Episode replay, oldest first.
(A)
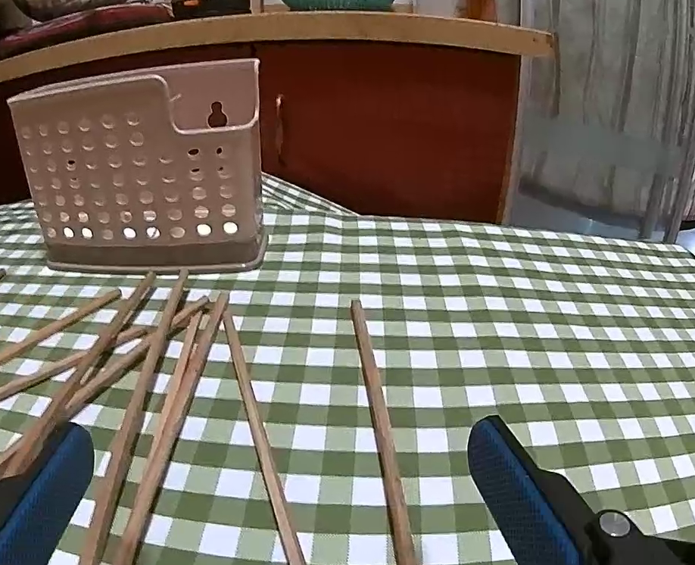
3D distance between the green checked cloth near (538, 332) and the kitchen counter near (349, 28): 45.5 centimetres
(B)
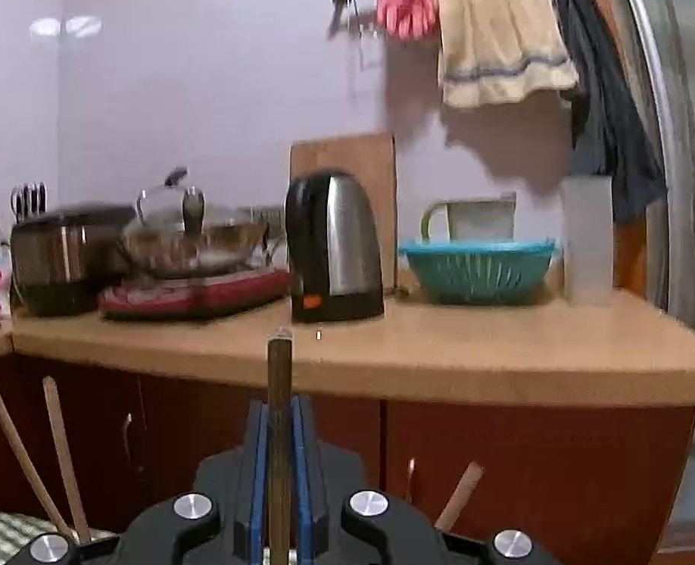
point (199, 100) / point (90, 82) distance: 51.1 centimetres
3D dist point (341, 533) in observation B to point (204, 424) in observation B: 56.6 centimetres
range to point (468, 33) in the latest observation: 85.8 centimetres
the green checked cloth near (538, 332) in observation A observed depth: 27.9 centimetres
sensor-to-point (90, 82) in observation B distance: 130.1 centimetres
